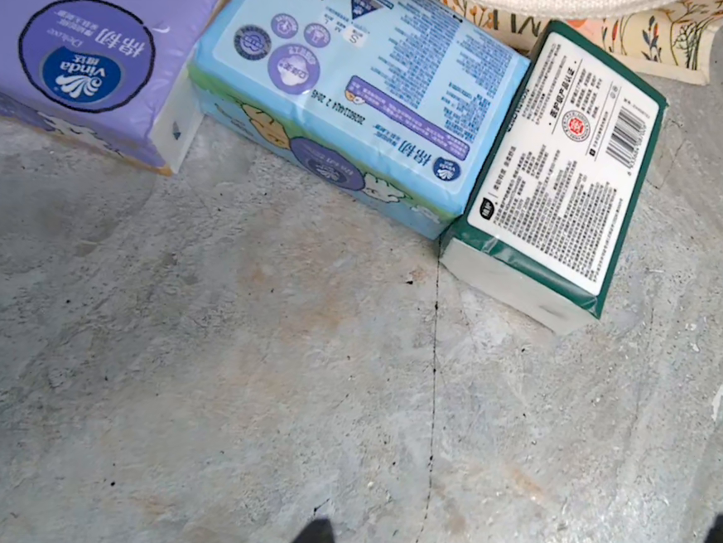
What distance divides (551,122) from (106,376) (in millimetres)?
238

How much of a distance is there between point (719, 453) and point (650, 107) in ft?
0.69

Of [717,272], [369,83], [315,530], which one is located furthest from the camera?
[717,272]

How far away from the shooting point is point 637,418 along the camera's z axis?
0.32 m

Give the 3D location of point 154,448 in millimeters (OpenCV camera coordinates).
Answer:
(-86, 72, 294)

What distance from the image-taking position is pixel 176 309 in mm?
304

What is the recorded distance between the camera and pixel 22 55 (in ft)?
0.85

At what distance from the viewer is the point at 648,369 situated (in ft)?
1.05

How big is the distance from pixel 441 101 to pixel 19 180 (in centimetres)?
19.5

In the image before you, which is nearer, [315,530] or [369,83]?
[315,530]

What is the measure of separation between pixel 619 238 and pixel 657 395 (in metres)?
0.11

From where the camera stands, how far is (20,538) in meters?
0.29

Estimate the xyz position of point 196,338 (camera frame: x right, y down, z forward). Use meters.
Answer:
(-0.072, 0.028, 0.302)

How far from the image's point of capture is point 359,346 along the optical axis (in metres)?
0.31

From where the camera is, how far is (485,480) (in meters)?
0.30

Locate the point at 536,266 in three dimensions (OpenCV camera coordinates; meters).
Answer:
(0.086, -0.001, 0.266)

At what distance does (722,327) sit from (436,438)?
20.5 centimetres

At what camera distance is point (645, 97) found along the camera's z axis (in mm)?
287

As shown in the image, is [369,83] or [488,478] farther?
[488,478]

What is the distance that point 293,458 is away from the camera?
0.30m

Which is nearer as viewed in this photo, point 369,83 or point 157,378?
point 369,83

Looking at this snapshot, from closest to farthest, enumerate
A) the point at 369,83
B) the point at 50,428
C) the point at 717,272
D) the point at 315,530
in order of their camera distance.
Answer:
the point at 315,530
the point at 369,83
the point at 50,428
the point at 717,272

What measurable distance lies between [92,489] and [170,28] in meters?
0.19
